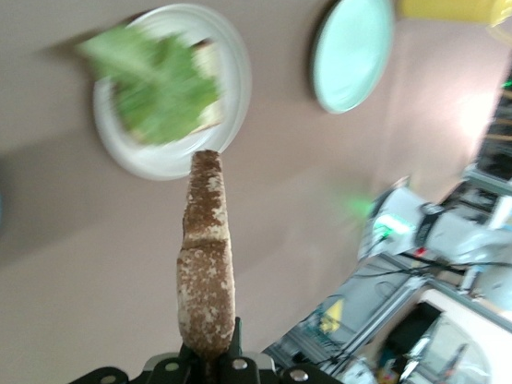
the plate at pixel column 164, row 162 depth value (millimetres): 462
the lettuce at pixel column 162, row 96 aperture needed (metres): 0.10
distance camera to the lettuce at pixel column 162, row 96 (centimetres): 39
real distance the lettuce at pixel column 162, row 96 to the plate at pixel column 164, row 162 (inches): 4
